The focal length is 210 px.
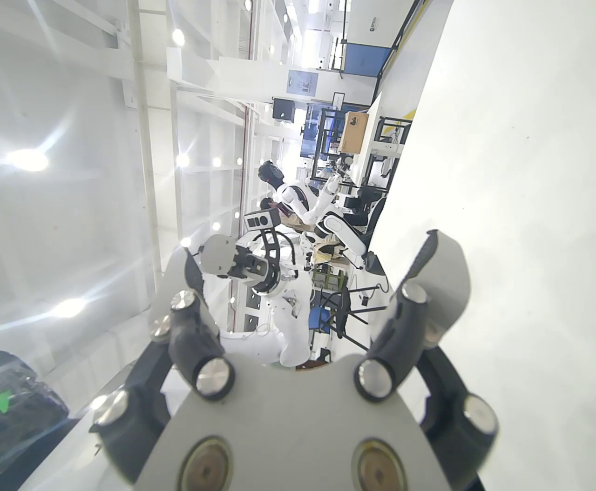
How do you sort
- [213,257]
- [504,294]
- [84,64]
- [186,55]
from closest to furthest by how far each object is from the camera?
[504,294], [213,257], [84,64], [186,55]

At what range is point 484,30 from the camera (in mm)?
268

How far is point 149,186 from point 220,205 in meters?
1.422

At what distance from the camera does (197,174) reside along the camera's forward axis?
3947mm

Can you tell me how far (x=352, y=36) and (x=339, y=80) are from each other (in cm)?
70.7

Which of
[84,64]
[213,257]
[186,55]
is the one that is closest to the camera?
[213,257]

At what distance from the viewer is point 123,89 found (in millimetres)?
2913

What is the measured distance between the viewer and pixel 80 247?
108.06 inches

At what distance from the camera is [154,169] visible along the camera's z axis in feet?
10.837

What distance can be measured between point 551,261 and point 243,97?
4654 millimetres

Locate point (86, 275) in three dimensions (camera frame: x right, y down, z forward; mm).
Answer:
(-3122, 612, 2852)

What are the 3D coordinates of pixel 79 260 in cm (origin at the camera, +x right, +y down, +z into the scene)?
(-310.8, 39.9, 275.4)

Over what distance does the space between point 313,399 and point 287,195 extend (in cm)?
148.4

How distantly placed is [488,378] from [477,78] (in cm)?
34.5

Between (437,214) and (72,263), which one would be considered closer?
(437,214)

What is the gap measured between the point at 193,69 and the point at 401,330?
4.477m

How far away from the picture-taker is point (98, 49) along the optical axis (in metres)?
2.556

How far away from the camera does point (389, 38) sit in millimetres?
3272

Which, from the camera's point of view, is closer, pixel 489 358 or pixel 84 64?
pixel 489 358

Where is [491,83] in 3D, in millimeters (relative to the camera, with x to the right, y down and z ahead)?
(208, -172, 242)

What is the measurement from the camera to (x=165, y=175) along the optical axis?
332.4 cm

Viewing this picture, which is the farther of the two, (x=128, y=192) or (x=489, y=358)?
(x=128, y=192)

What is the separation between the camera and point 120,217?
3121 mm
